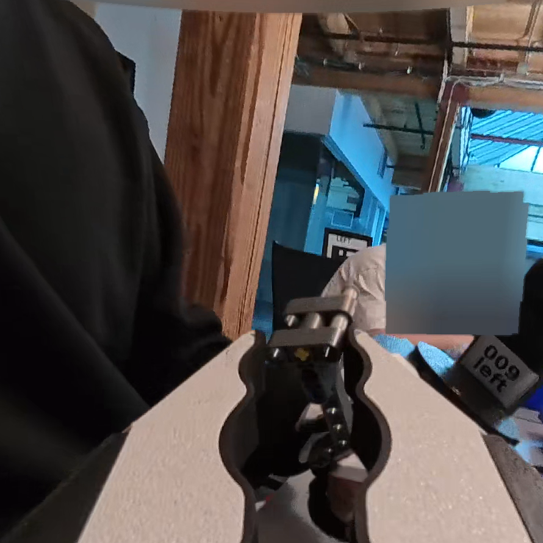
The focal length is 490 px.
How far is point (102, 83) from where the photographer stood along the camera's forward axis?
37.5cm

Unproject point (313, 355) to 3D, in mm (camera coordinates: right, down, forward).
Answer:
(12, 25, 135)

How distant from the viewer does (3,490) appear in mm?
245

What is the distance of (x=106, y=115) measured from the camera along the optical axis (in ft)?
1.223

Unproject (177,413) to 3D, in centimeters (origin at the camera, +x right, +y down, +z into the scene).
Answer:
(-1.9, 2.9, 9.6)

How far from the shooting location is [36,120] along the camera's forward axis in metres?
0.305

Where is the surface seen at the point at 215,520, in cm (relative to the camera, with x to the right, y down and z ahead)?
(-0.9, 3.9, 7.0)

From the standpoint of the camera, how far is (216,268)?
3.299 ft

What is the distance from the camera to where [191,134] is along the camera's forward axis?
1.033m

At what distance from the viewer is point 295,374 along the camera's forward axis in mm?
361

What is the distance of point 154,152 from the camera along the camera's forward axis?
462mm

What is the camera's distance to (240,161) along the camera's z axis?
99.8 centimetres
